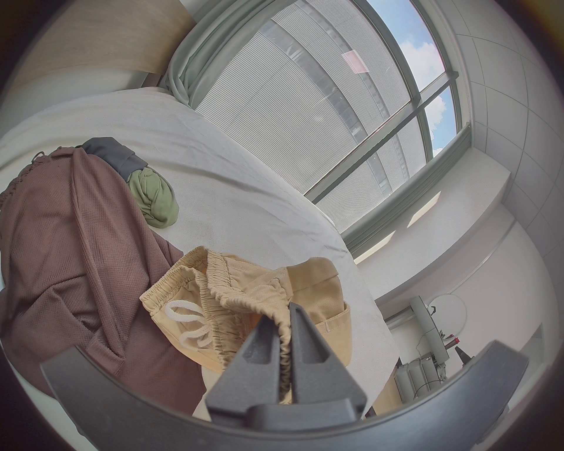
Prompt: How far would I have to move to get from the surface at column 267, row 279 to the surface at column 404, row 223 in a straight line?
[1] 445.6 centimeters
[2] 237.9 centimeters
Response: [2] 237.9 centimeters

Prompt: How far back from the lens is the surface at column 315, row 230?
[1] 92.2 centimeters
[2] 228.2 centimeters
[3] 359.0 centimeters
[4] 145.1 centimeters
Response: [1] 92.2 centimeters

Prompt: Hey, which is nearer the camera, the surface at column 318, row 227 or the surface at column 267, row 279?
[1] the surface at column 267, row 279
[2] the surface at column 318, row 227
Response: [1] the surface at column 267, row 279

